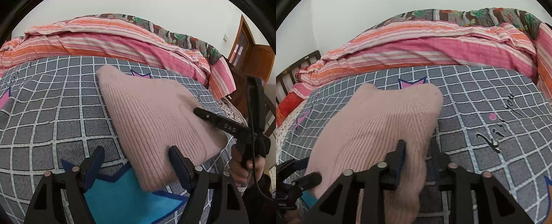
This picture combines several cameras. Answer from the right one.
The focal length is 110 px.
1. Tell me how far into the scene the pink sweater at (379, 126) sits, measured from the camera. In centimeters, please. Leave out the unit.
14.5
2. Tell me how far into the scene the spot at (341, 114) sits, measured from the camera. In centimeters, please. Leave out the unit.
20.0
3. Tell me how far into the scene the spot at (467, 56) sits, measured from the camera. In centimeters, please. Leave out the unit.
31.3
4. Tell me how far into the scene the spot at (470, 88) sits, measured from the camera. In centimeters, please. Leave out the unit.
25.7
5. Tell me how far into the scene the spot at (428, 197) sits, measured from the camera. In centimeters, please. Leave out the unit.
9.8
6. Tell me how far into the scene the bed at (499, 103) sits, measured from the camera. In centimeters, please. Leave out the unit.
20.3
